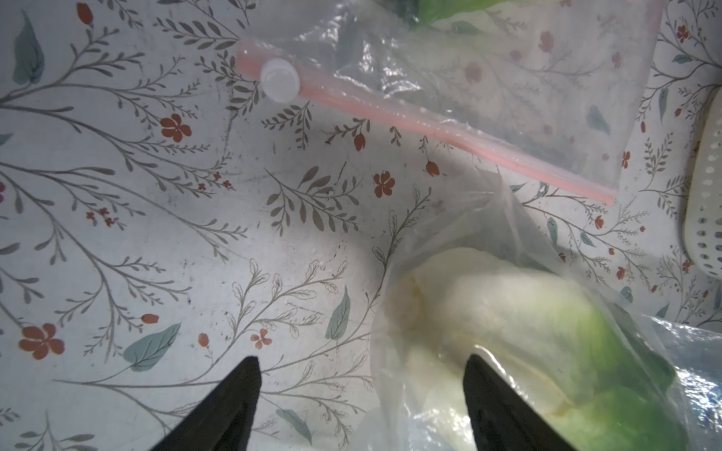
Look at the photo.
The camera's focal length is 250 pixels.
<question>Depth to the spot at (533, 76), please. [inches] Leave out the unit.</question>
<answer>7.9</answer>
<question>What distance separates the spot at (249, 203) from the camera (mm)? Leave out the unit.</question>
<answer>156</answer>
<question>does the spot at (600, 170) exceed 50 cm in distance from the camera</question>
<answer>no</answer>
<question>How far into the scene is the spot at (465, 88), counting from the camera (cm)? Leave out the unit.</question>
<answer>18.7</answer>
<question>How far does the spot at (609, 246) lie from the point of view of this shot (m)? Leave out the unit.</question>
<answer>0.235</answer>
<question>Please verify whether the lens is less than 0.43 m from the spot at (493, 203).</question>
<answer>yes</answer>
